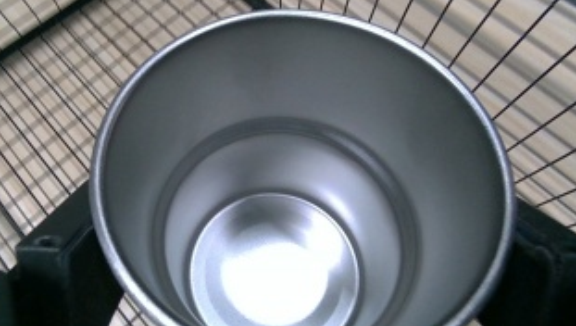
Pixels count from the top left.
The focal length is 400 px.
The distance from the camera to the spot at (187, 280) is 4.1 inches.
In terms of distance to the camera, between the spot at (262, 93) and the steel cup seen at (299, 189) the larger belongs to the steel cup seen at (299, 189).
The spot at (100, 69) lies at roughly 8.0 inches from the camera.
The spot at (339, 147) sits 4.4 inches from the camera.
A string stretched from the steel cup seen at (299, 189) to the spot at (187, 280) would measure 1.7 inches.
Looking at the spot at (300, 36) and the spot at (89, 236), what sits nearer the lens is the spot at (89, 236).
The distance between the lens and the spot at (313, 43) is 3.6 inches.
